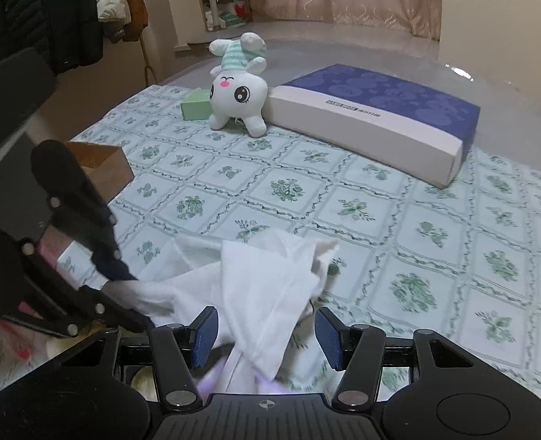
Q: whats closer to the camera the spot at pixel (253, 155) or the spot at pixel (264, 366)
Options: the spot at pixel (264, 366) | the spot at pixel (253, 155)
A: the spot at pixel (264, 366)
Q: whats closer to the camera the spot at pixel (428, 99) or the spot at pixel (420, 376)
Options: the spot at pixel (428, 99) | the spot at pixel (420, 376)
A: the spot at pixel (420, 376)
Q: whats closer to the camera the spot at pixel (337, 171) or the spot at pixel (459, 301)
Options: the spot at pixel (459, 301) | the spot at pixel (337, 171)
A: the spot at pixel (459, 301)
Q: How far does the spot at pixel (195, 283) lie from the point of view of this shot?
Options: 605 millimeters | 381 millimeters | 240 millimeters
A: 240 millimeters
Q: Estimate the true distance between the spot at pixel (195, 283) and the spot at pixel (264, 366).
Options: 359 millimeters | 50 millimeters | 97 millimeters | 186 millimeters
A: 97 millimeters
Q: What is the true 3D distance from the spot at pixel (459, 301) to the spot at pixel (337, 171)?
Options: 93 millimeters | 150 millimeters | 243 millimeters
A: 243 millimeters
